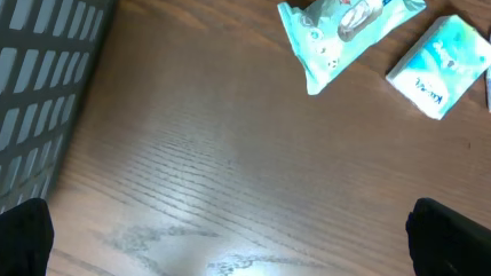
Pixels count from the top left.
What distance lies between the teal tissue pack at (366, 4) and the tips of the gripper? That's about 25.2 cm.
